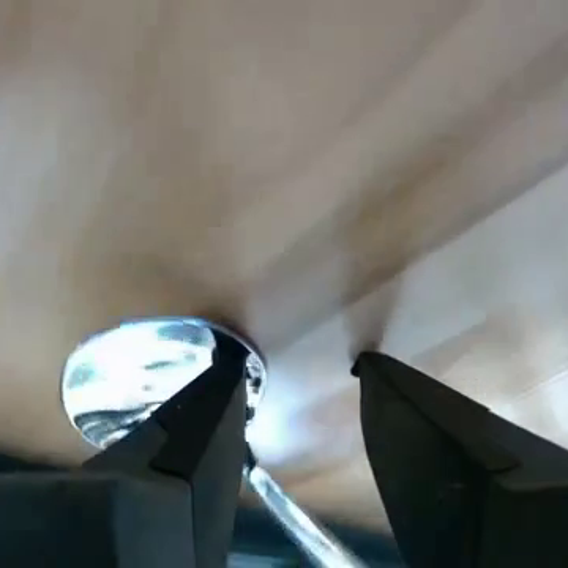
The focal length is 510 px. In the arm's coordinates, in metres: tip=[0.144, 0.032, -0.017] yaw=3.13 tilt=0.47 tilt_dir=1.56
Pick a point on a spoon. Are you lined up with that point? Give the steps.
Spoon: pixel (155, 379)
Going straight down, the gripper lands at: (309, 368)
Error right in the image ≈ -0.032 m
Error up in the image ≈ 0.004 m
Image right, in the arm's axes = (cos(yaw), sin(yaw)) = (cos(3.13), sin(3.13)) = (-1.000, 0.012)
Image up, in the arm's axes = (-sin(yaw), cos(yaw)) = (-0.012, -1.000)
Move = error right * image right + error up * image up = -0.032 * (-1.000, 0.012) + 0.004 * (-0.012, -1.000) = (0.032, -0.004) m
New position = tip + move = (0.144, 0.032) + (0.032, -0.004) = (0.176, 0.028) m
Distance to move = sqrt(0.032^2 + (-0.004)^2) = 0.032 m
Lined up (within 0.02 m)? 0.032 >= 0.02, so no
